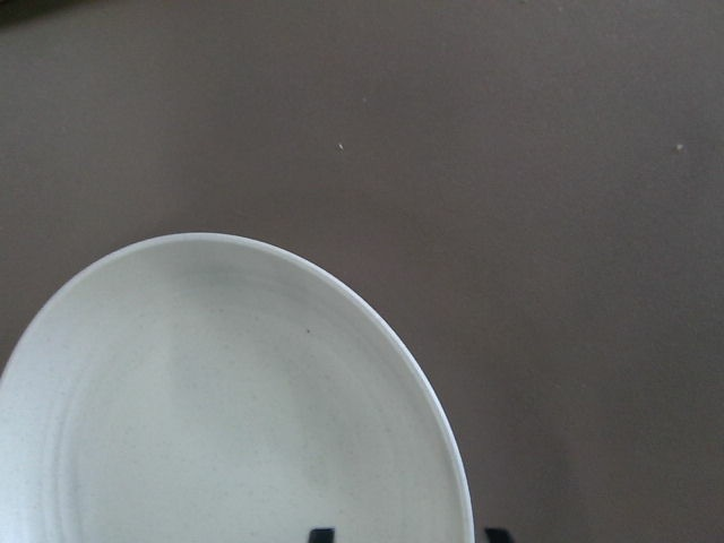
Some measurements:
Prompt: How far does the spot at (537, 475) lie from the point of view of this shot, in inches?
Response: 7.1

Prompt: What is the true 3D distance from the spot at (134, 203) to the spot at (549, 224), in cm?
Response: 17.7

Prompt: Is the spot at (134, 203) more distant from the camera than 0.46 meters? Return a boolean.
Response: false

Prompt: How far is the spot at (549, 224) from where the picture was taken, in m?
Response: 0.185

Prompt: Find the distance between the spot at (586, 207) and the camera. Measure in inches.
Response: 7.2

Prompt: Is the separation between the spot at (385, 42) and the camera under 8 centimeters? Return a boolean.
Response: false

